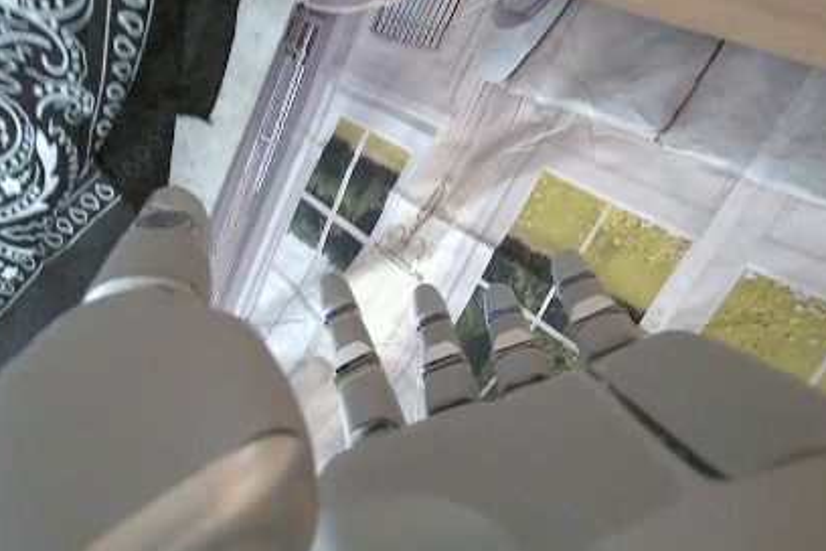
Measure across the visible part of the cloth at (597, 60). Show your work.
True size ≈ 16.6 cm
Endpoints: (541, 42), (691, 92)
Size in the image = √((691 - 541)² + (92 - 42)²) = 158 px
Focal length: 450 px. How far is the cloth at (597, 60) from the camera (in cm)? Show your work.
Distance = focal length · true size / size in the image = 450 · 16.6 / 158 = 47.3 cm
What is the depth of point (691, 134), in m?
0.403
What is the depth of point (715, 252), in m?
0.378
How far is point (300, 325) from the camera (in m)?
0.669
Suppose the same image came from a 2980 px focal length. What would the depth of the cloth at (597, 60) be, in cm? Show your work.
Distance = focal length · true size / size in the image = 2980 · 16.6 / 158 = 313.1 cm
